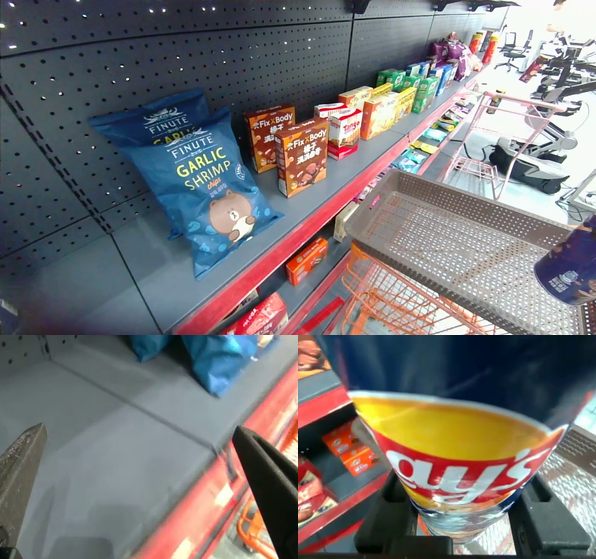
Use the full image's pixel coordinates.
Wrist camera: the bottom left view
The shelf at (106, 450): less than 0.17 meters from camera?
no
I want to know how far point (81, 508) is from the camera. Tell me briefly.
Roughly 0.185 meters from the viewpoint.
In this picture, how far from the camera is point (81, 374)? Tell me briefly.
Somewhere near 0.308 meters.
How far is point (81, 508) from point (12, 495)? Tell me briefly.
Estimated: 0.109 meters.
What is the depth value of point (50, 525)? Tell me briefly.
Depth: 0.175 meters.
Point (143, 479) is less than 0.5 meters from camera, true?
yes
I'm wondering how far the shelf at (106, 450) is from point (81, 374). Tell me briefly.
Estimated: 0.138 meters.
